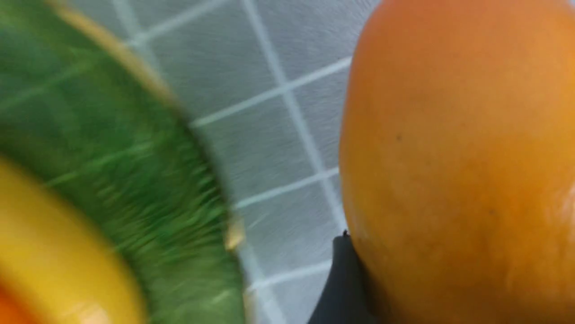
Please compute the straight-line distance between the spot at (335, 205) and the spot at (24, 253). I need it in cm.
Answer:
13.3cm.
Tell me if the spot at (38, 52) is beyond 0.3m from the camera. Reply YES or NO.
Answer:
NO.
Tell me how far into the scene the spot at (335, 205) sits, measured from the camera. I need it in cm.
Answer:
18.4cm.
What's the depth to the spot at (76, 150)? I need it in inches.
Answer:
7.7in.
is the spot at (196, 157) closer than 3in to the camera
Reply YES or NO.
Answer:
NO.
